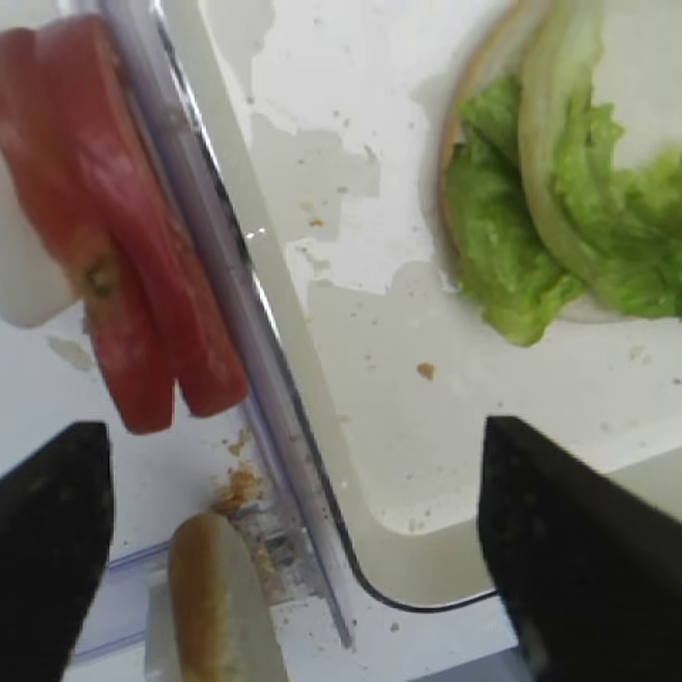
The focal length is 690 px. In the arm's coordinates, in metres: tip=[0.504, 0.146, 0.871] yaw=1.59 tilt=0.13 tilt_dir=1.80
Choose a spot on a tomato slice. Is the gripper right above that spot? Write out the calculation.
Tomato slice: pixel (78, 57)
Where the gripper would land: (256, 301)
Error right in the image ≈ -0.037 m
Error up in the image ≈ 0.067 m
Image right, in the arm's axes = (cos(yaw), sin(yaw)) = (cos(1.59), sin(1.59)) = (-0.019, 1.000)
Image up, in the arm's axes = (-sin(yaw), cos(yaw)) = (-1.000, -0.019)
Move = error right × image right + error up × image up = -0.037 × (-0.019, 1.000) + 0.067 × (-1.000, -0.019) = (-0.066, -0.038) m
Target = tip + move = (0.504, 0.146) + (-0.066, -0.038) = (0.438, 0.108) m
Distance to move = √((-0.066)² + (-0.038)²) = 0.076 m
Lined up (within 0.02 m)? 0.076 ≥ 0.02, so no
